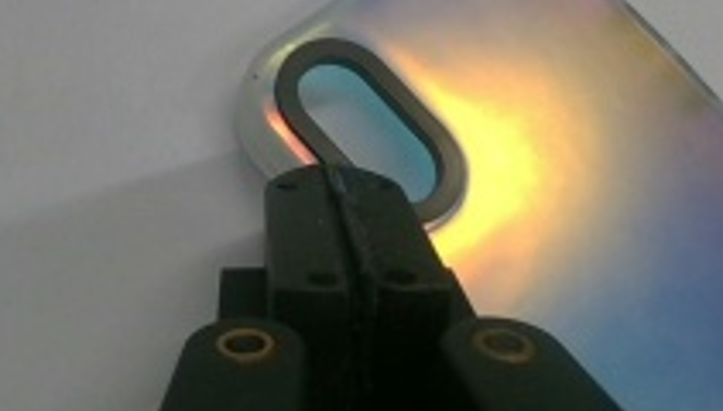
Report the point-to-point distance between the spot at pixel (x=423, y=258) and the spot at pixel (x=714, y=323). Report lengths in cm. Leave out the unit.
6.4
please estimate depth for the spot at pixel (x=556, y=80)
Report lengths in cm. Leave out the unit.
14.6
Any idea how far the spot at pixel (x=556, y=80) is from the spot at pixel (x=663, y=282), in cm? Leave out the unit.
4.3
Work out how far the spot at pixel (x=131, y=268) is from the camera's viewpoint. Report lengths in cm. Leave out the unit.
10.4
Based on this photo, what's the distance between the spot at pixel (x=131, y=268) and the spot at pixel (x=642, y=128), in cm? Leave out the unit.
10.0
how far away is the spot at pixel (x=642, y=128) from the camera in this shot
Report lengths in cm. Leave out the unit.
15.0
